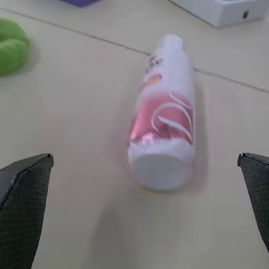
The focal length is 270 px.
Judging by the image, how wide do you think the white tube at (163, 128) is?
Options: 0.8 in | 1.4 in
1.4 in
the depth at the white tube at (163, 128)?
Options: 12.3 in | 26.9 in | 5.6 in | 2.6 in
5.6 in
